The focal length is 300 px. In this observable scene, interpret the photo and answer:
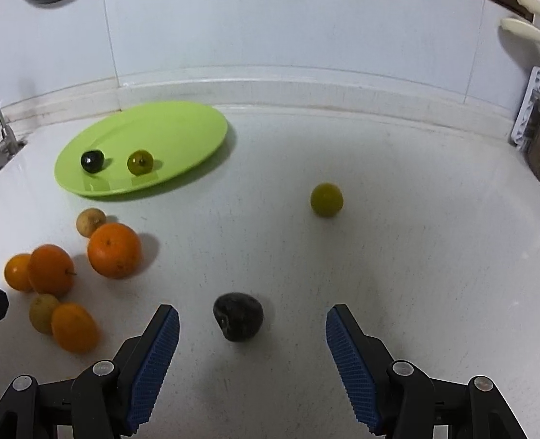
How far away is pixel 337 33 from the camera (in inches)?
14.09

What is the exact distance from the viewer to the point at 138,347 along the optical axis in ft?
0.27

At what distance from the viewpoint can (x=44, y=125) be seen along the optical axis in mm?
438

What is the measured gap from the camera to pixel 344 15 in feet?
1.11

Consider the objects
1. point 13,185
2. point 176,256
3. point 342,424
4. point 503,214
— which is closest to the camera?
point 342,424

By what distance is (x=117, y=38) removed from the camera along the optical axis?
0.36 meters

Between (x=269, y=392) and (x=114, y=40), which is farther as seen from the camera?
(x=114, y=40)

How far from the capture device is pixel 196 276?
20.7cm

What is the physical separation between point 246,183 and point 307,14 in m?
0.27

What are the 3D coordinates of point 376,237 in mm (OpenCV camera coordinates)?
(90, 14, 239)

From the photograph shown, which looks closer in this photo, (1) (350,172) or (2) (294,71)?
(1) (350,172)

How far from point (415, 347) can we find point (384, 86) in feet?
1.25

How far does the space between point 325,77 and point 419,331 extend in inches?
14.48

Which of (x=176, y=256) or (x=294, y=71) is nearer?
(x=176, y=256)

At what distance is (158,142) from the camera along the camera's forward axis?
34.0 cm

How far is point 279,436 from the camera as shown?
5.09 inches

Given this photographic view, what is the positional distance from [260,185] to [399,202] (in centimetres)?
13.8

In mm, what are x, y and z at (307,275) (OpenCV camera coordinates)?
(27, 40, 211)

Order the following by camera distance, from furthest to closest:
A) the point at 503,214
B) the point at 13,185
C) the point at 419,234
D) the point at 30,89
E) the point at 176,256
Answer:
the point at 30,89 > the point at 13,185 > the point at 503,214 > the point at 419,234 > the point at 176,256

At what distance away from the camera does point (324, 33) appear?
36.1 cm

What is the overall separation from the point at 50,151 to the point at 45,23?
0.801 ft

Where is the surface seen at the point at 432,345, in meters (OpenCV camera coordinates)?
(0.112, 0.084, 0.167)

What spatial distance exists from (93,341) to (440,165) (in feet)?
1.32
